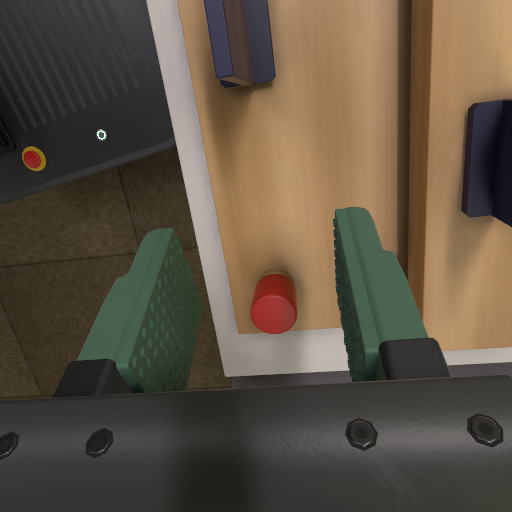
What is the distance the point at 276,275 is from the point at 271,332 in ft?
0.111

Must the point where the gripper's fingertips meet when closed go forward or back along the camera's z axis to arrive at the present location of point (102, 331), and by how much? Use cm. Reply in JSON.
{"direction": "back", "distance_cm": 4.0}

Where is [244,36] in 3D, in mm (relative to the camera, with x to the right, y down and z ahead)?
(-5, -96, 165)

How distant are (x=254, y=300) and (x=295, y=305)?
0.023m

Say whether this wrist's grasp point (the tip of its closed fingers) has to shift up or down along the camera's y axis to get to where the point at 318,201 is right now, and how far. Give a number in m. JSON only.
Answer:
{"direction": "up", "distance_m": 0.033}

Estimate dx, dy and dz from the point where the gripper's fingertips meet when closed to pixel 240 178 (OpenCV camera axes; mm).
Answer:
(-11, -46, 83)

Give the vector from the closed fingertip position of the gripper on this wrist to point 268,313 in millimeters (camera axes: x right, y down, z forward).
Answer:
(5, 29, 74)

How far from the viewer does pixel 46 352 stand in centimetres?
125.7

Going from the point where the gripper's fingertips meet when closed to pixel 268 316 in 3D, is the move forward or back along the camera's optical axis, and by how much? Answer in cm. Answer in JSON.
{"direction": "forward", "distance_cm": 7.5}

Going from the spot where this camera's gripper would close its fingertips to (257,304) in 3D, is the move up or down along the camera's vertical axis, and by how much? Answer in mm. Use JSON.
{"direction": "down", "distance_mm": 24}

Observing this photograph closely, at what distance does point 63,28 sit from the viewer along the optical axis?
0.647 m

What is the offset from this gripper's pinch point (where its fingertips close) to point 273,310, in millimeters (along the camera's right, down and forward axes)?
(8, 28, 73)

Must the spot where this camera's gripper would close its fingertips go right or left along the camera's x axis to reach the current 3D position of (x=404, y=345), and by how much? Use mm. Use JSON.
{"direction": "right", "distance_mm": 27}

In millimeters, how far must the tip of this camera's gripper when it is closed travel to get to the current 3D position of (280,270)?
102

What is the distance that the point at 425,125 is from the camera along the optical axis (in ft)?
0.563

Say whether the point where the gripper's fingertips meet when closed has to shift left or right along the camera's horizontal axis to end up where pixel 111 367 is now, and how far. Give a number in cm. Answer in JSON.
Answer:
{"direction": "left", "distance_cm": 3.4}

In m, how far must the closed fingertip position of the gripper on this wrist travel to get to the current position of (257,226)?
0.095

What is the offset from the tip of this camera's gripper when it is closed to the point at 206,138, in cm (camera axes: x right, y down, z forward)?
(-2.9, -6.7, 7.6)

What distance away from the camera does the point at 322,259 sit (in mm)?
229
